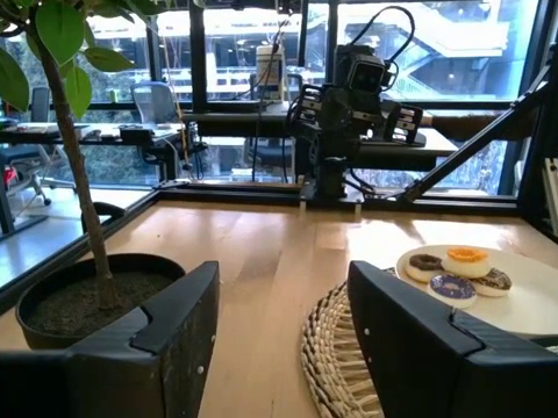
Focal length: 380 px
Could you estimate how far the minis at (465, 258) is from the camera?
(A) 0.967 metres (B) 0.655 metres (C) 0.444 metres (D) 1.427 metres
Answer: (C)
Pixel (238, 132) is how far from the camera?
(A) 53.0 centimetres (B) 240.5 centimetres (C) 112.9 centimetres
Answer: (C)
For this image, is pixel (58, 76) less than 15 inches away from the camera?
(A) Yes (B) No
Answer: (A)
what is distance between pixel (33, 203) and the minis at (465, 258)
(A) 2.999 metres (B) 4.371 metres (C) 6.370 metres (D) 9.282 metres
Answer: (B)
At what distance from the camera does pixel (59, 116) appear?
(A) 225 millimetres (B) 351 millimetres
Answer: (A)
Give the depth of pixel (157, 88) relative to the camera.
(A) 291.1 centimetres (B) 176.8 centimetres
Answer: (A)
